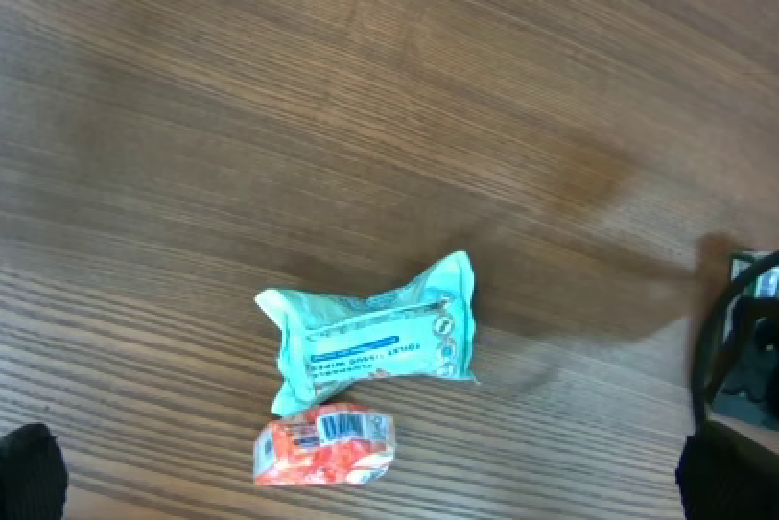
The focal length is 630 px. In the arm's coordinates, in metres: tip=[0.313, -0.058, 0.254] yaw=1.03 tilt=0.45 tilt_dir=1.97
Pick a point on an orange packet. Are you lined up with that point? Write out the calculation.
Orange packet: at (329, 446)
Going straight down, the gripper lands at: (245, 252)
Gap right in the picture ≈ 0.039 m
Gap up in the picture ≈ -0.099 m
Picture right, in the arm's axes = (cos(yaw), sin(yaw)) = (cos(1.03), sin(1.03)) = (0.515, 0.857)
Picture up, in the arm's axes = (-sin(yaw), cos(yaw)) = (-0.857, 0.515)
Move = gap right · picture right + gap up · picture up = 0.039 · (0.515, 0.857) + (-0.099) · (-0.857, 0.515) = (0.105, -0.018) m
Goal = tip + move = (0.313, -0.058) + (0.105, -0.018) = (0.418, -0.076) m
Length of the move = √(0.105² + (-0.018)²) = 0.107 m
Lined up (within 0.02 m)? 0.107 ≥ 0.02, so no
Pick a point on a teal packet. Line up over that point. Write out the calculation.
Teal packet: at (398, 332)
Going straight down, the gripper lands at: (245, 252)
Gap right in the picture ≈ 0.078 m
Gap up in the picture ≈ -0.040 m
Picture right, in the arm's axes = (cos(yaw), sin(yaw)) = (cos(1.03), sin(1.03)) = (0.515, 0.857)
Picture up, in the arm's axes = (-sin(yaw), cos(yaw)) = (-0.857, 0.515)
Move = gap right · picture right + gap up · picture up = 0.078 · (0.515, 0.857) + (-0.040) · (-0.857, 0.515) = (0.074, 0.046) m
Goal = tip + move = (0.313, -0.058) + (0.074, 0.046) = (0.387, -0.012) m
Length of the move = √(0.074² + 0.046²) = 0.087 m
Lined up before moving (within 0.02 m)? 0.087 ≥ 0.02, so no
